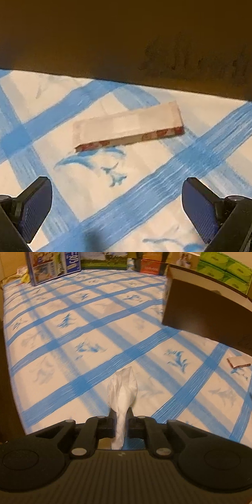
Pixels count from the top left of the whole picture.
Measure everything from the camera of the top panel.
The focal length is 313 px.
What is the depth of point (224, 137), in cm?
23.4
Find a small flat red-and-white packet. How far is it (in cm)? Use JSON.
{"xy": [128, 126], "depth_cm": 25.0}
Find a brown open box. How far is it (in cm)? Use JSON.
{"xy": [139, 20], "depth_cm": 23.2}
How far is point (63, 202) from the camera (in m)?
0.222
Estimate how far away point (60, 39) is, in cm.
28.0
